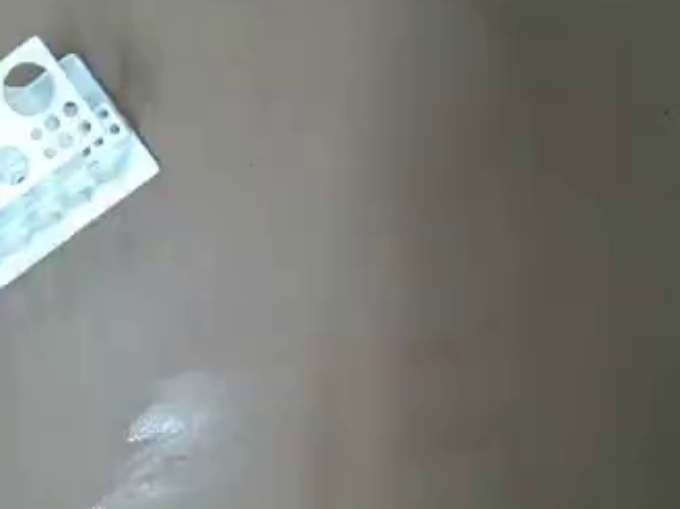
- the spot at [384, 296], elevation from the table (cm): 0
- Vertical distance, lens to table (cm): 58
